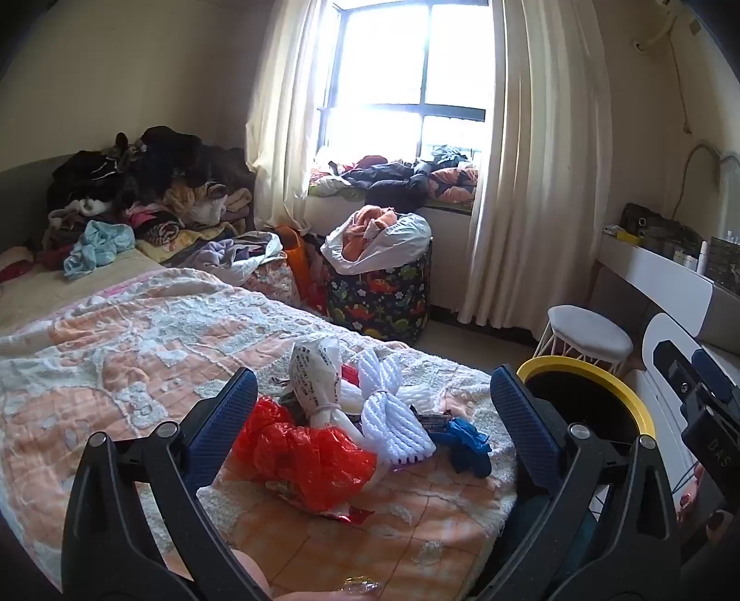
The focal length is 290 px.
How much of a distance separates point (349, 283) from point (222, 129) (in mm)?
1870

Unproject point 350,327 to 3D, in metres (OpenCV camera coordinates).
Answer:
(-0.089, 0.154, 1.345)

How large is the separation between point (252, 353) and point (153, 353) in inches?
6.68

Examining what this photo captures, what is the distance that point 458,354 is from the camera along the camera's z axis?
1319mm

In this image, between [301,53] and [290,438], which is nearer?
[290,438]

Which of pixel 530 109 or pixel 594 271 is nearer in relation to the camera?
pixel 530 109

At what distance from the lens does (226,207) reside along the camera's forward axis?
1.52 metres

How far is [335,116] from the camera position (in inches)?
86.64

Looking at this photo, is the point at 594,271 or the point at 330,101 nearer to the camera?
the point at 594,271

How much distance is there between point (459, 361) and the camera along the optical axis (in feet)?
4.15

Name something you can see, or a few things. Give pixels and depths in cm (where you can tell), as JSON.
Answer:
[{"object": "small dark wrapper", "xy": [432, 421], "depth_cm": 26.6}, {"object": "white printed bag", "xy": [314, 370], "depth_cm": 24.4}, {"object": "bunched blue glove", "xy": [467, 444], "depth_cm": 23.2}, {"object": "crumpled red plastic bag", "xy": [305, 458], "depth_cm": 17.3}, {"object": "bed", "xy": [115, 352]}, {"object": "dinosaur-print hamper", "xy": [379, 301], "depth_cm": 122.6}]

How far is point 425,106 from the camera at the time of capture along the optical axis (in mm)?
1858

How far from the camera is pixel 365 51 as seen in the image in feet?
6.17

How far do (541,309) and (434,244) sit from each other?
663 millimetres

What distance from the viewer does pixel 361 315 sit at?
50.73 inches

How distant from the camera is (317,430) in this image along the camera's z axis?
197 mm

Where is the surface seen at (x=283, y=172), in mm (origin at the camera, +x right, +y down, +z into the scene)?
(-513, -729, 1542)

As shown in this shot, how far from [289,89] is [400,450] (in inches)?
73.76
